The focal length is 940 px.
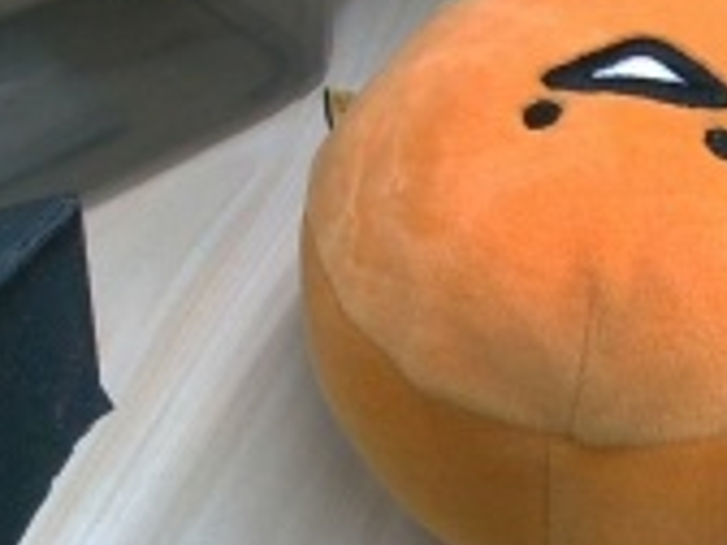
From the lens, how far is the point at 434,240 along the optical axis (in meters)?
0.14

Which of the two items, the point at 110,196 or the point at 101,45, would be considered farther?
the point at 110,196

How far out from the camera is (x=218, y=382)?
0.24 meters

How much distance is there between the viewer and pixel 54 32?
239mm

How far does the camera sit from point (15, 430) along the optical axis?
84 millimetres

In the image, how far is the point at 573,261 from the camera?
0.415 feet

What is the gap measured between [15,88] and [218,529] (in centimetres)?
12.3

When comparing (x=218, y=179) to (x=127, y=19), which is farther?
(x=218, y=179)

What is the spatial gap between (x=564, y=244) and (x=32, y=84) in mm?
171

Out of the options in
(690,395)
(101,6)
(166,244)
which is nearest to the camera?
(690,395)

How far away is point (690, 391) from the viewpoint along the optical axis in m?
0.13

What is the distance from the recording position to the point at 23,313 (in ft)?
0.28

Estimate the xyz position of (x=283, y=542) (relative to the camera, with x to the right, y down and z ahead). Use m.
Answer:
(-0.017, 0.057, 0.207)

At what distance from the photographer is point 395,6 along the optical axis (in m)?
0.35

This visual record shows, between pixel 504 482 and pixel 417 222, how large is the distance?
0.04m

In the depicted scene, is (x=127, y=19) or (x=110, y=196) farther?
(x=110, y=196)

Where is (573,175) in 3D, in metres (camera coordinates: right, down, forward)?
(0.029, -0.014, 0.129)

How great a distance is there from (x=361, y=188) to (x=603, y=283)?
0.05m

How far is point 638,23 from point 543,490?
0.07 meters

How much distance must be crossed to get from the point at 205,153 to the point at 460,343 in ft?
0.59

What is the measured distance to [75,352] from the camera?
9.7cm

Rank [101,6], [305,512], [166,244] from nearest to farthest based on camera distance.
[305,512]
[101,6]
[166,244]

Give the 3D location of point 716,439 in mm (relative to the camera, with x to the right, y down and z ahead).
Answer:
(48, 23, 129)
